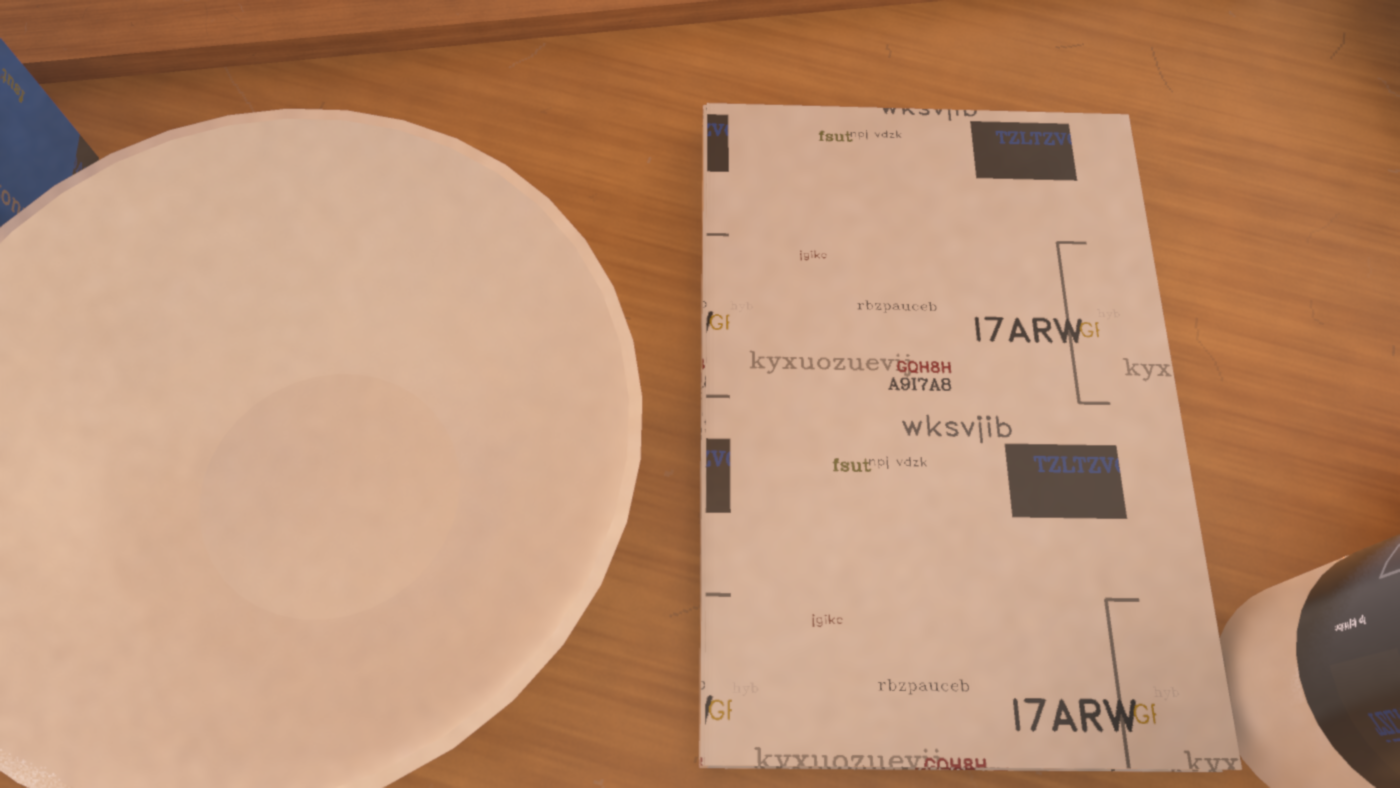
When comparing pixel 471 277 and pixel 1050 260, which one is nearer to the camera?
pixel 471 277

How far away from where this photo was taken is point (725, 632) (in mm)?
273

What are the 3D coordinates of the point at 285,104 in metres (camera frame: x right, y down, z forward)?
(-0.130, -0.091, 0.341)

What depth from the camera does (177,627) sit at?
270mm

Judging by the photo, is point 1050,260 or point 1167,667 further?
point 1050,260

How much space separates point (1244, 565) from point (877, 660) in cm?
10.8

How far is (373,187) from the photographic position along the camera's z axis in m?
0.286

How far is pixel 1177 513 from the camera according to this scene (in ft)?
0.947

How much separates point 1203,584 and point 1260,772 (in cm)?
4.7

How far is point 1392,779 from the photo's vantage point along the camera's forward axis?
0.229 m

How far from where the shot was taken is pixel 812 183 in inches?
12.74

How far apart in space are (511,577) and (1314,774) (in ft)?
0.640

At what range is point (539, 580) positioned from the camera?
26.2cm

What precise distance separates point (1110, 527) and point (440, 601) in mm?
176

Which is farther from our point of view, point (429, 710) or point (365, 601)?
point (365, 601)

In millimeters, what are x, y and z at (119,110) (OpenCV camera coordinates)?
(-180, -88, 338)

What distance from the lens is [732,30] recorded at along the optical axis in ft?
1.174
